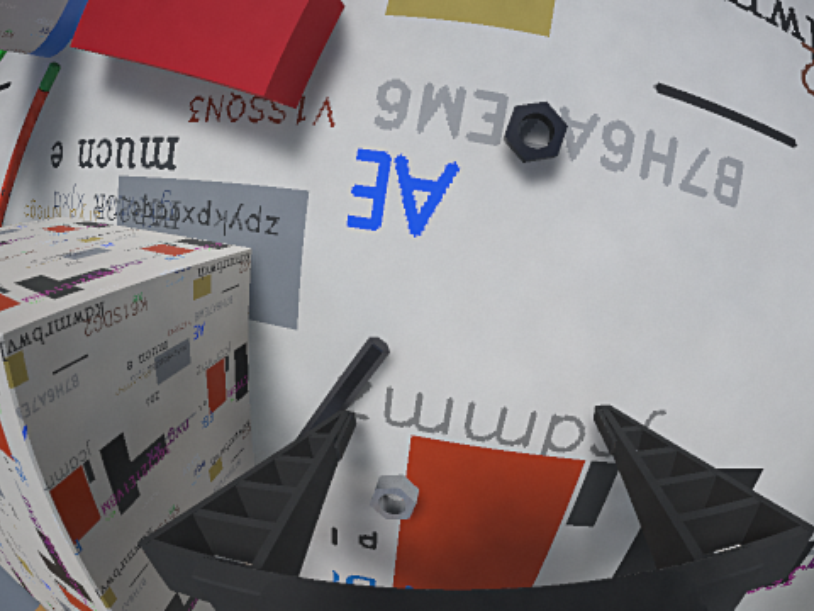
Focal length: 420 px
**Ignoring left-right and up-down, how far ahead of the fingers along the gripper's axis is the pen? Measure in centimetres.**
Approximately 1.4 cm.

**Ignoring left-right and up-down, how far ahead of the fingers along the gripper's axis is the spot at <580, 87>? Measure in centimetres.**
Approximately 0.9 cm.

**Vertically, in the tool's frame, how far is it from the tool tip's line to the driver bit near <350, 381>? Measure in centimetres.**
Should be 1.3 cm up.

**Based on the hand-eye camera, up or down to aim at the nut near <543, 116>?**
Camera frame says up.

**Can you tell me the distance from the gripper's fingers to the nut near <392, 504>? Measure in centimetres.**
Something like 5.4 cm.

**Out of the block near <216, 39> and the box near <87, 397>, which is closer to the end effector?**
closer: the box

